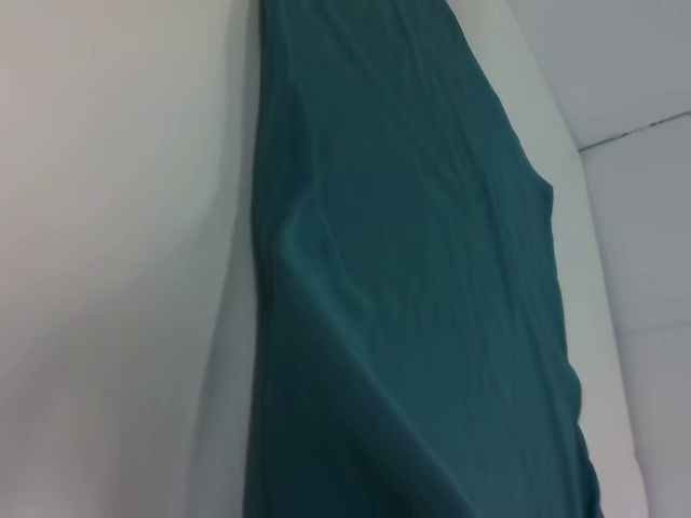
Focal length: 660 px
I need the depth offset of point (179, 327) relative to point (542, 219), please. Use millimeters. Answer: -549
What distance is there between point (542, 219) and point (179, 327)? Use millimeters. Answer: 626
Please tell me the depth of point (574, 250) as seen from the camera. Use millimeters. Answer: 915
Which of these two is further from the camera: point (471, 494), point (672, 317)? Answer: point (672, 317)
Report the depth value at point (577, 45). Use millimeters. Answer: 1032
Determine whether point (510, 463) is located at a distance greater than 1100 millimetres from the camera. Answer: no
